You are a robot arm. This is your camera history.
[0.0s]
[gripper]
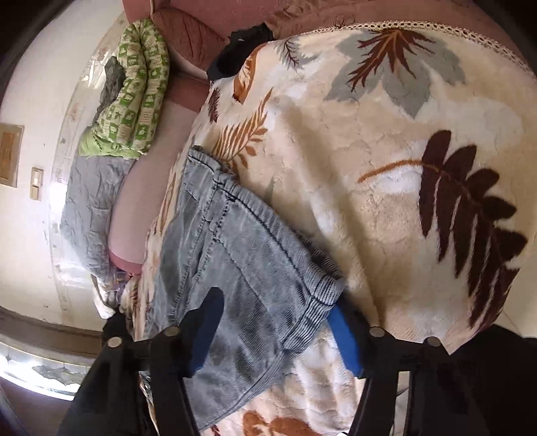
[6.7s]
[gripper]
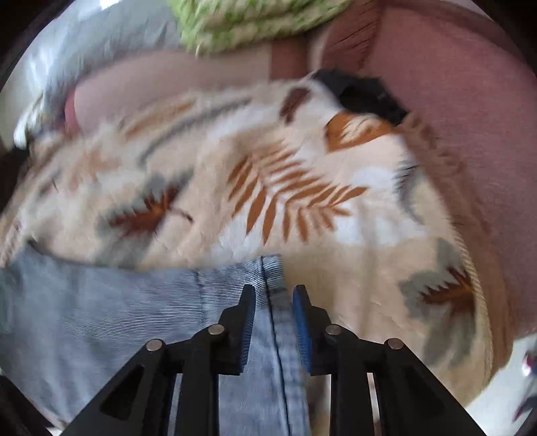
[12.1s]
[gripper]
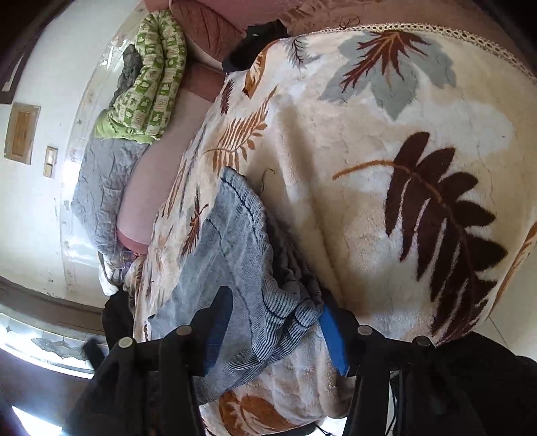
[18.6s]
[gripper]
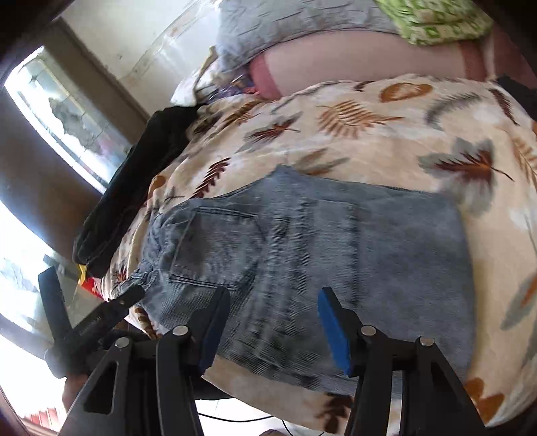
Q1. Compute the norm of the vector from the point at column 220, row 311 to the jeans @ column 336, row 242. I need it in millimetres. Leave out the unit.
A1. 123

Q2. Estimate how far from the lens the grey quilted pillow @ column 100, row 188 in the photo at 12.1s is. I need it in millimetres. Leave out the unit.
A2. 558

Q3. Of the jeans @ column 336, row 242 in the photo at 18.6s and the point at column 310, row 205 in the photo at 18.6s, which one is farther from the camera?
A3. point at column 310, row 205 in the photo at 18.6s

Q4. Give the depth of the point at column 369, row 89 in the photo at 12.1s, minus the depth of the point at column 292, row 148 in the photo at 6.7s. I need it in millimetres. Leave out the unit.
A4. -137

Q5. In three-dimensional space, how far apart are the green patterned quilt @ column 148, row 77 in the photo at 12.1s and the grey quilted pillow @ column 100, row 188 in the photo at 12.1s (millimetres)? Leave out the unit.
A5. 437

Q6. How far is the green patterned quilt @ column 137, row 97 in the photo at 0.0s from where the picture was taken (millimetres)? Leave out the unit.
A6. 384

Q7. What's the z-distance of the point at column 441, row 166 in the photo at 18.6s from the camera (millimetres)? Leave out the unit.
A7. 176

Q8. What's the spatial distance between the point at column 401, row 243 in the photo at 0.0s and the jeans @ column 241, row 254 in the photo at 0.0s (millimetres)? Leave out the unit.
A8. 130

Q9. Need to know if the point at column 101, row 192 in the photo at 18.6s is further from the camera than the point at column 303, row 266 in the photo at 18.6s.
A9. Yes.

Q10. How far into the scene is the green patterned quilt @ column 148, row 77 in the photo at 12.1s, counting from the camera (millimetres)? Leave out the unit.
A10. 362

